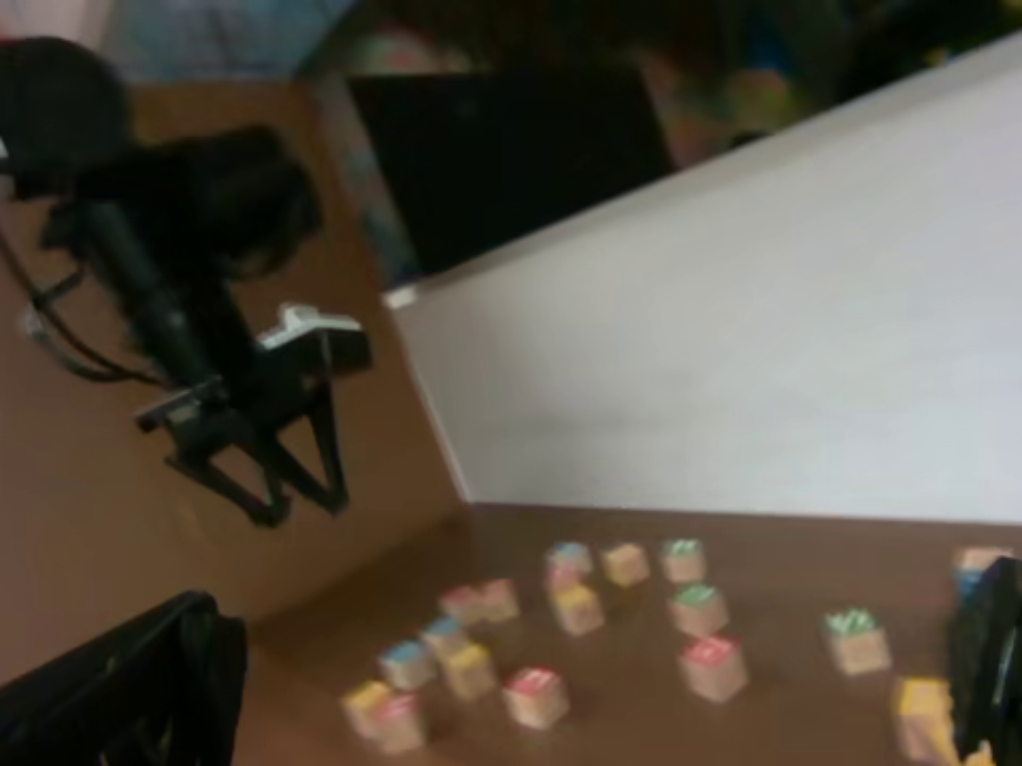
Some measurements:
Quick check: the block at column 710, row 660 wider than 7 centimetres?

No.

